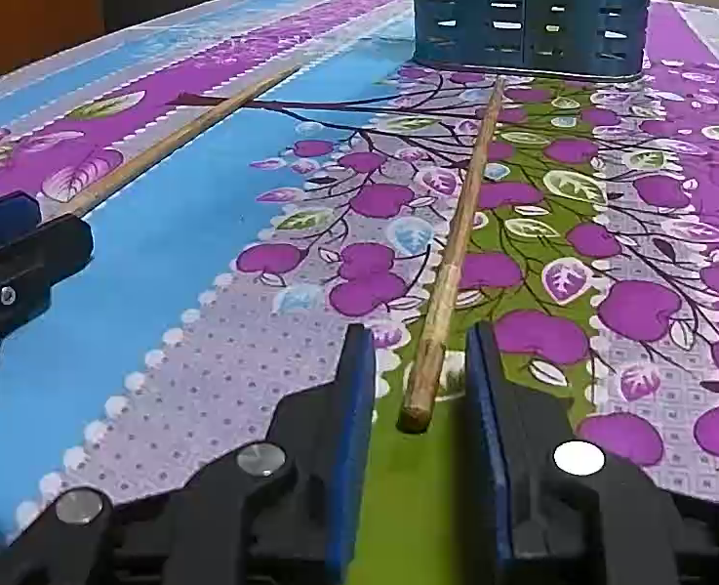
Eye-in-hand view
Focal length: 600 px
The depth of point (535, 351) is 13.6 cm.
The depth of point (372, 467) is 11.4 cm.
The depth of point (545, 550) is 6.4 cm.
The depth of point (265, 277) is 16.9 cm.
